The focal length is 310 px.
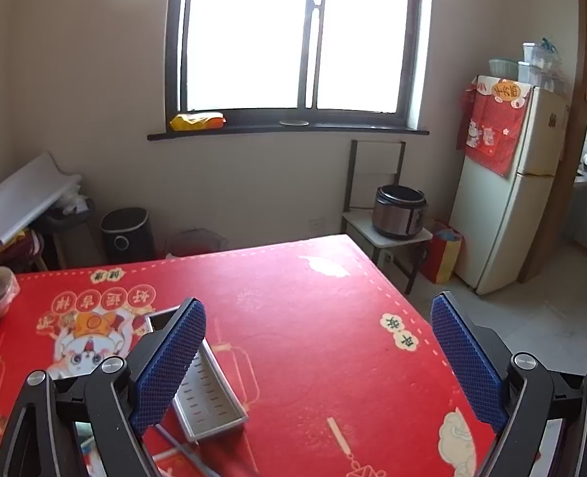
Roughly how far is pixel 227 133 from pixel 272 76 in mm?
396

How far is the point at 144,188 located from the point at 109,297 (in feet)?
2.75

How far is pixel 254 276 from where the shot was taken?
0.74 m

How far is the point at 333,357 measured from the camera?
0.54 meters

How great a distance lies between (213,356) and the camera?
1.565 ft

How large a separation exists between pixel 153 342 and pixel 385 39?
1.90 m

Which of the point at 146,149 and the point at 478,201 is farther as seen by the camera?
the point at 478,201

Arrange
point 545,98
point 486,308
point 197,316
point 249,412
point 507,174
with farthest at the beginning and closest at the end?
point 486,308
point 507,174
point 545,98
point 249,412
point 197,316

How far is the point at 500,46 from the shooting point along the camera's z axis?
147.0 centimetres

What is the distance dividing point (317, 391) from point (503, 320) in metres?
1.67

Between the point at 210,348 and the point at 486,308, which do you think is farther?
the point at 486,308

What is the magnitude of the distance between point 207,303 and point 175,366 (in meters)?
0.58

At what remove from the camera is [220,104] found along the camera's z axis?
1.38 metres

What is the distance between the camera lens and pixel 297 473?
0.34m

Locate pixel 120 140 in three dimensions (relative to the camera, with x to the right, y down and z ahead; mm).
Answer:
(-796, -428, 1182)

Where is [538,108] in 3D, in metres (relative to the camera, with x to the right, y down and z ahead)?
(1.254, -0.654, 1.096)

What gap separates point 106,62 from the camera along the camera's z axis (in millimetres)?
992

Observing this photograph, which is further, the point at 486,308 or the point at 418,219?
the point at 486,308

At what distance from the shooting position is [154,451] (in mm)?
343

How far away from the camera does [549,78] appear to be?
110.1 centimetres

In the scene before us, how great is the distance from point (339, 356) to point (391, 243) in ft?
3.37

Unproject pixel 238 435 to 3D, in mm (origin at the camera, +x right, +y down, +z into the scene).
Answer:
(-88, 299, 391)

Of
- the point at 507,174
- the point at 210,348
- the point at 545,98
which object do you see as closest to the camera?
the point at 210,348
